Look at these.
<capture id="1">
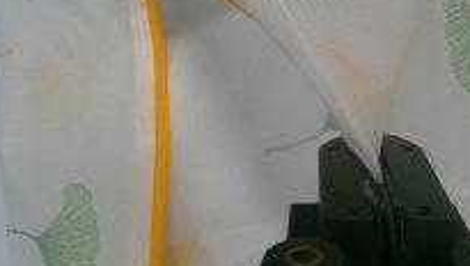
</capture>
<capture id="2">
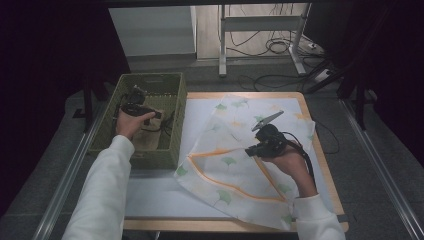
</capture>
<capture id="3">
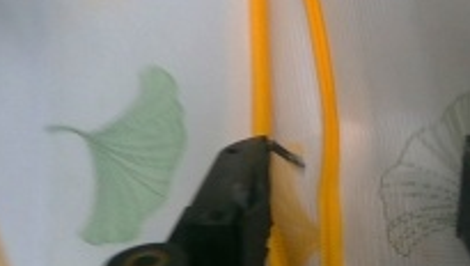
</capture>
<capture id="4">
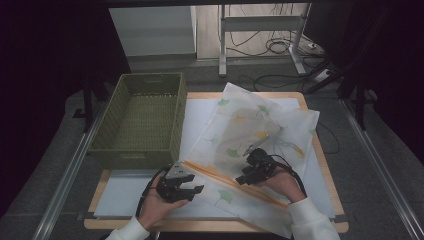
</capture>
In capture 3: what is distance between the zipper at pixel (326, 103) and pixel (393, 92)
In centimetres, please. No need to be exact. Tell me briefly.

Somewhere around 2 centimetres.

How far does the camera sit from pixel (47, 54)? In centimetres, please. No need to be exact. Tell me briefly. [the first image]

Looks like 26 centimetres.

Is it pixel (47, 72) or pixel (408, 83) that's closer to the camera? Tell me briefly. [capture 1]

Closer: pixel (408, 83)

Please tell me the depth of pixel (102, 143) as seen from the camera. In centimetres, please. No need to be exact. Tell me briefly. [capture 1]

The depth is 24 centimetres.

